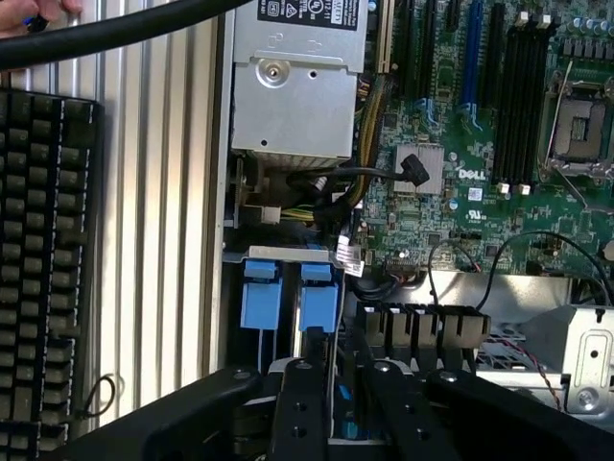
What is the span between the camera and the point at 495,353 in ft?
1.07

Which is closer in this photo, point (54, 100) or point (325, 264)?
point (325, 264)

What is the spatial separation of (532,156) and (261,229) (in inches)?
10.70

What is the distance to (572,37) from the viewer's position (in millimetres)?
347

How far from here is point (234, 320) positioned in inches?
9.17

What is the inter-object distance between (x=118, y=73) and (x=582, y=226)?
0.47 m

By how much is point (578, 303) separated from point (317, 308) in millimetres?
322

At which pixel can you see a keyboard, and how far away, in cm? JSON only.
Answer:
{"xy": [43, 260], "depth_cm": 32.6}

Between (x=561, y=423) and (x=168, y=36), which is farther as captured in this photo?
(x=168, y=36)

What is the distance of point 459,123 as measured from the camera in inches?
13.78

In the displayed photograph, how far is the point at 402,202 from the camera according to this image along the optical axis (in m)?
0.36

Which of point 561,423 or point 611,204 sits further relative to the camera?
point 611,204

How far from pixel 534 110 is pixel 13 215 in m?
0.48

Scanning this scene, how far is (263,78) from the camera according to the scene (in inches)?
7.55

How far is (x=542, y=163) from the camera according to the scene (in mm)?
358

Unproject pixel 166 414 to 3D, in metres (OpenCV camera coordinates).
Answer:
(-0.031, 0.040, 0.084)

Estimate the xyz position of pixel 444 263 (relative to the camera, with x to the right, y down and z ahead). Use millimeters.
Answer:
(133, 28, 363)

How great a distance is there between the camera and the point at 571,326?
0.955ft
